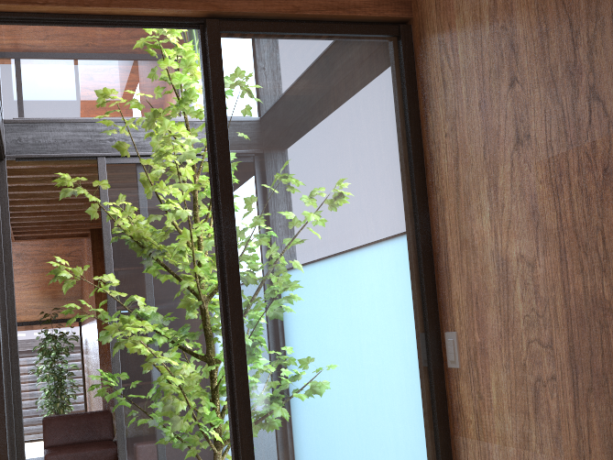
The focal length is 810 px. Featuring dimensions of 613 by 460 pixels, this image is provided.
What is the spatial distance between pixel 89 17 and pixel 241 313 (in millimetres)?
1105

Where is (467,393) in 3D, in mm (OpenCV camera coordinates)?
(549, 557, 2756)

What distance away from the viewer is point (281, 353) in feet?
9.01

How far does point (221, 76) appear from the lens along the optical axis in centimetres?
280

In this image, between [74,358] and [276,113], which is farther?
[74,358]

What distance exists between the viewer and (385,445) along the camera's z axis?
282 cm

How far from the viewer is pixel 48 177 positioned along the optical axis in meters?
5.41

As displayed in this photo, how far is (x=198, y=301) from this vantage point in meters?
3.77

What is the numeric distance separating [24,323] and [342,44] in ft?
28.0

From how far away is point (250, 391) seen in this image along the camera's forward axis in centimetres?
269

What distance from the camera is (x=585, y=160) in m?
2.15

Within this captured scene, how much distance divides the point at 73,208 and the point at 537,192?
16.0 feet

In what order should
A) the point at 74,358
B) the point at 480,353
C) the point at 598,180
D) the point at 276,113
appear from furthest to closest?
the point at 74,358
the point at 276,113
the point at 480,353
the point at 598,180

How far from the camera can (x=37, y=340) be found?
1042 centimetres

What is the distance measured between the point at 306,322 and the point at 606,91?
4.02 feet

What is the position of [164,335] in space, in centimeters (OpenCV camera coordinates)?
(-68, 50, 383)

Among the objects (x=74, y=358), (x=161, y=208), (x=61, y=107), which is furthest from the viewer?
(x=74, y=358)

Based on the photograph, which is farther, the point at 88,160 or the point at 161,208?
the point at 88,160

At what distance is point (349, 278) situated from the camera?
113 inches

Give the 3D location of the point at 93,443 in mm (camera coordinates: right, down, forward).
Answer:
(-1873, 1884, 6997)

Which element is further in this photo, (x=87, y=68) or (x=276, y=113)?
(x=87, y=68)

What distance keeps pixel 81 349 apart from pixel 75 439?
11.5ft

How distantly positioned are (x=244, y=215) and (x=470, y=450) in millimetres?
1111
